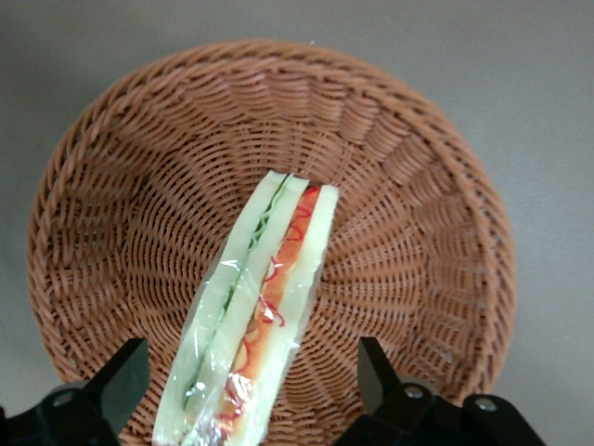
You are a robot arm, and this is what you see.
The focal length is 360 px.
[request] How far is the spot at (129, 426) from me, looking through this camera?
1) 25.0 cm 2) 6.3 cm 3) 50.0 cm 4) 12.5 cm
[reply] 1
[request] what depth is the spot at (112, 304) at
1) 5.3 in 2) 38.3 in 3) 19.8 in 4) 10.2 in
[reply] 4
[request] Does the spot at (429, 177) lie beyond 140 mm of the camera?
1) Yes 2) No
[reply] 1
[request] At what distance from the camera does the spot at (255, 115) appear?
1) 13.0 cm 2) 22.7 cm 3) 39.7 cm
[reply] 2
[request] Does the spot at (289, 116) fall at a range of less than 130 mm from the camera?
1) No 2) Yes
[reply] 1
